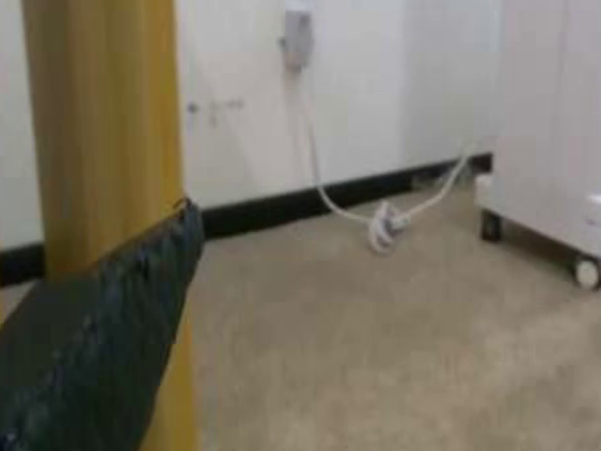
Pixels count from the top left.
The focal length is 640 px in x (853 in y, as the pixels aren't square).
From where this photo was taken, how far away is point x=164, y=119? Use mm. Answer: 486 millimetres
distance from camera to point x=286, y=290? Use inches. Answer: 42.9 inches
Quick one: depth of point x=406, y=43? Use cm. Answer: 147.1 centimetres
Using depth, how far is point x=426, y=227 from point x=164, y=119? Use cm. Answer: 92.8 centimetres
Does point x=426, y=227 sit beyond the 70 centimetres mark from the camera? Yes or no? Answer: yes
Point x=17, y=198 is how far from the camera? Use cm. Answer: 113.5 centimetres
